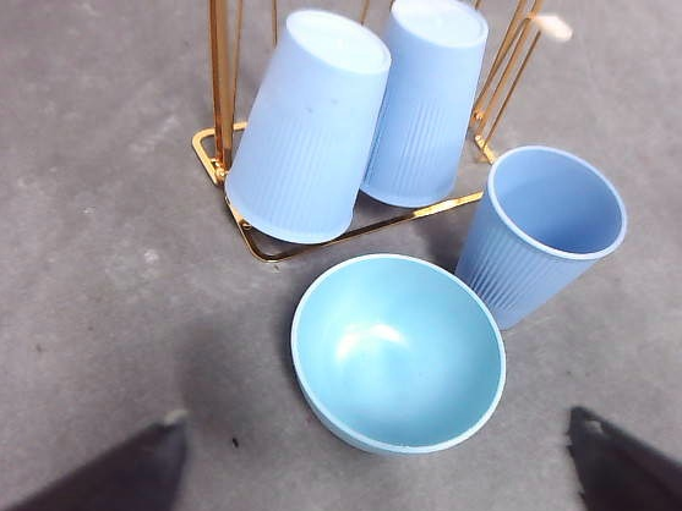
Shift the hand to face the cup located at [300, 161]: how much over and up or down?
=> left by 4.4cm, then up by 3.2cm
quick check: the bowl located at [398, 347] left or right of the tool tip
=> right
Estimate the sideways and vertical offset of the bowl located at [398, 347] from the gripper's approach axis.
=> right by 1.2cm, then down by 8.6cm
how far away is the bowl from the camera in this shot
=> approx. 35.5cm
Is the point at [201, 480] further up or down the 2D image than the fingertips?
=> down
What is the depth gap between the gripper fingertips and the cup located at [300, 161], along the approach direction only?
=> approx. 20.4cm
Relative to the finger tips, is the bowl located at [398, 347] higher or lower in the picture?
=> higher
